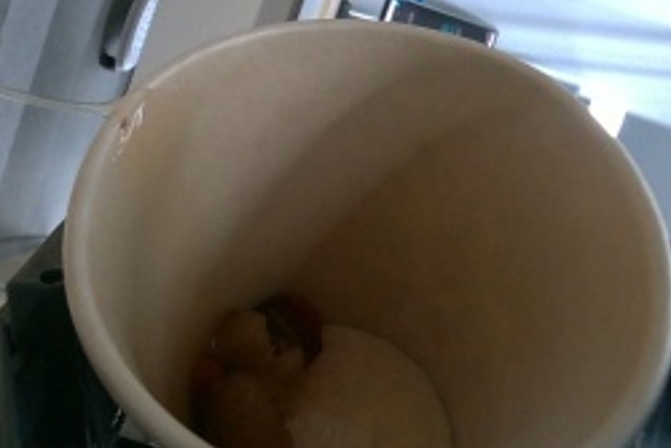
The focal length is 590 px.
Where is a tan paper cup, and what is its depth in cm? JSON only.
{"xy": [355, 164], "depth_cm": 12.1}
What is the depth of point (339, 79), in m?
0.102
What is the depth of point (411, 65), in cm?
9.8
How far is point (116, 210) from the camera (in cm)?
8.0
